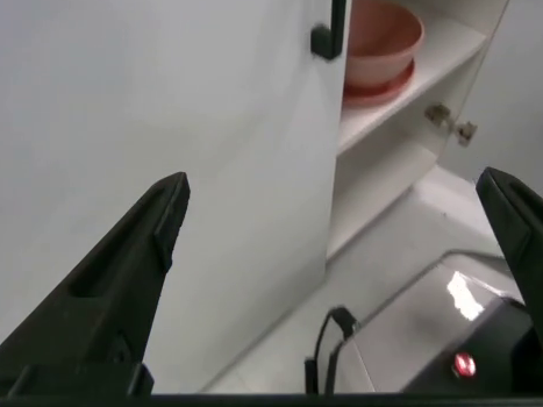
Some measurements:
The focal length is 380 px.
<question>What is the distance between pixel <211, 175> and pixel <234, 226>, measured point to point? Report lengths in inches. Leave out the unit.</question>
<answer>3.0</answer>
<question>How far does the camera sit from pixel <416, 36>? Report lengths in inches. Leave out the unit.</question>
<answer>18.3</answer>
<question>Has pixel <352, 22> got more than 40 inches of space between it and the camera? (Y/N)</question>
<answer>N</answer>
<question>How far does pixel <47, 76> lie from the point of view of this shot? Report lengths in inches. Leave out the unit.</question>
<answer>6.8</answer>
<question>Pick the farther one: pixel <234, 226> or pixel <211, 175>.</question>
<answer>pixel <234, 226></answer>
